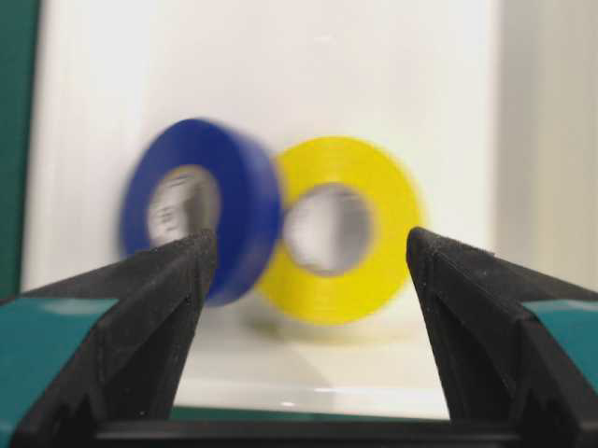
[request] Say the depth of the spot at pixel <83, 409>. Answer in cm. No need to be exact. Just the number.
[reply] 9
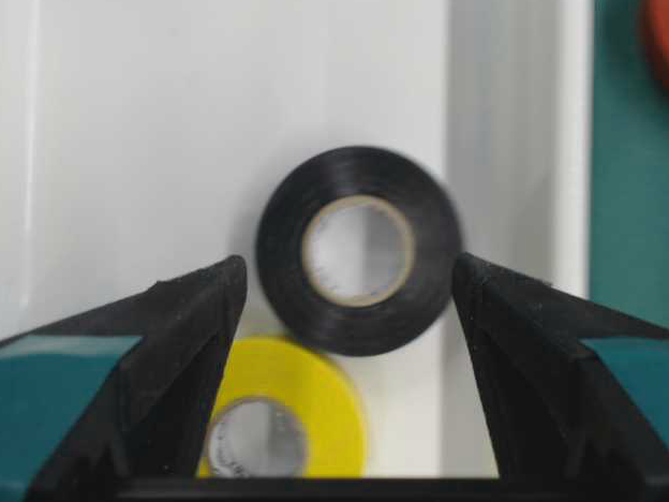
[request] Say the depth of the spot at pixel <157, 350>. Answer in cm. No need to be exact. Just the number.
[reply] 11
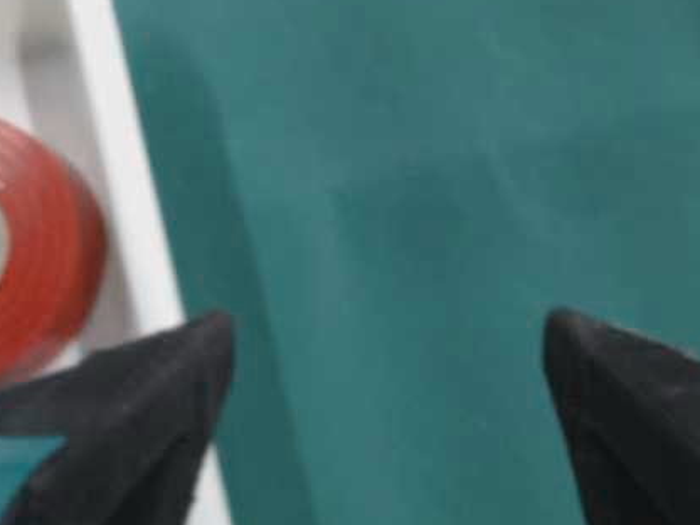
[request] Say the depth of the spot at pixel <530, 419>. Answer in cm. No need to be exact. Just the number.
[reply] 27
